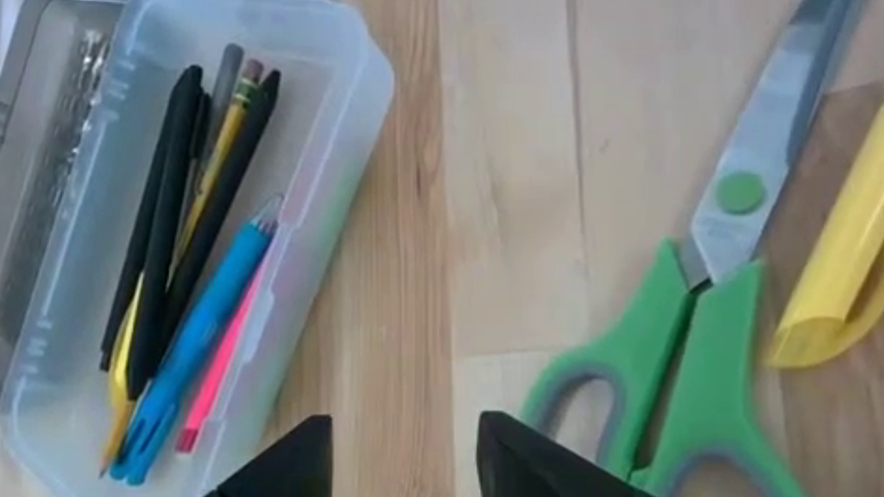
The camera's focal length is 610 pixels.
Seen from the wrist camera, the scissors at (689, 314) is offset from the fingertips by 7.6 cm right.
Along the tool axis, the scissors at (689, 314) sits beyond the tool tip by 5.1 cm.
